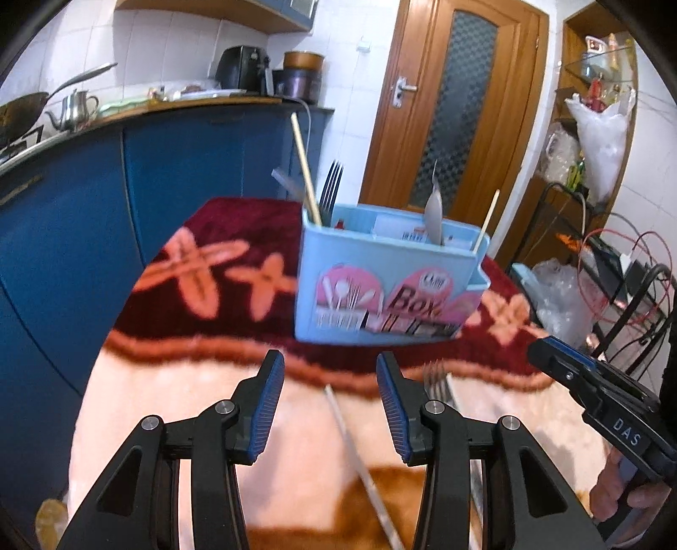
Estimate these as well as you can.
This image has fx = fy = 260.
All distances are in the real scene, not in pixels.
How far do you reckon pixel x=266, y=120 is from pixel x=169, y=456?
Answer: around 106.9 cm
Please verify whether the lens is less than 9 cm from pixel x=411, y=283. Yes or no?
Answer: no
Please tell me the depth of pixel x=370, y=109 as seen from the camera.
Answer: around 121.2 cm
